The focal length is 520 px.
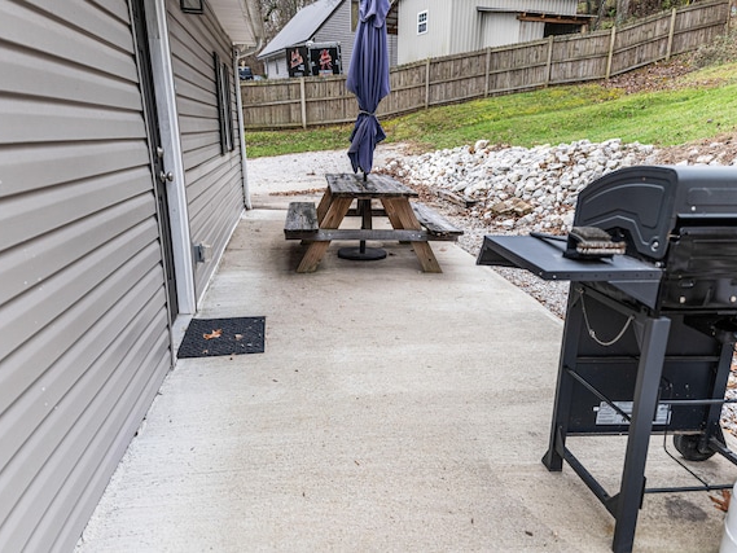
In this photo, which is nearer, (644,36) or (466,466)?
(466,466)

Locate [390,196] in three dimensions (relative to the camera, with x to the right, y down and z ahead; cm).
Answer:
(22, -78, 501)

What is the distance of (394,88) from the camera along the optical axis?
16895 mm

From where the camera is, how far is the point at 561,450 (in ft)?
6.98

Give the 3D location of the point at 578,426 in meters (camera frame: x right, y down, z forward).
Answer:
(0.88, 0.63, 2.15)

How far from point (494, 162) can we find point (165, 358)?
25.6ft

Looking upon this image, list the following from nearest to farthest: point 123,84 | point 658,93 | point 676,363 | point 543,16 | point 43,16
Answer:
point 43,16 < point 676,363 < point 123,84 < point 658,93 < point 543,16

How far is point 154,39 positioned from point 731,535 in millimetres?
3889

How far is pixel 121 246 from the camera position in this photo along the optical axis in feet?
7.68

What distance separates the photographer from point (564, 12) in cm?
1871

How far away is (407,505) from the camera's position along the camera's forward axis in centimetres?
200

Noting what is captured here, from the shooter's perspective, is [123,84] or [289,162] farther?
[289,162]

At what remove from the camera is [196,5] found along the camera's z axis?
4043 millimetres

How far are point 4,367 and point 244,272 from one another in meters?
3.66

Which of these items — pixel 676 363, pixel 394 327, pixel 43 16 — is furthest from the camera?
pixel 394 327

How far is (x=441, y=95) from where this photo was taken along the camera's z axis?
1659 centimetres

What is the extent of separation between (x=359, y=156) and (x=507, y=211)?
9.25ft

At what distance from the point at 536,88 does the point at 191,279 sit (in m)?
15.0

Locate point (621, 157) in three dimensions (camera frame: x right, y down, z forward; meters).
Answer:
(3.81, -1.80, 7.72)

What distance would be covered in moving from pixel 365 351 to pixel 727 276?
2164 mm

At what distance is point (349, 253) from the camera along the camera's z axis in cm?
578

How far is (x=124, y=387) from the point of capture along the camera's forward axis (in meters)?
2.33

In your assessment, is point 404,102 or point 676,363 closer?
point 676,363
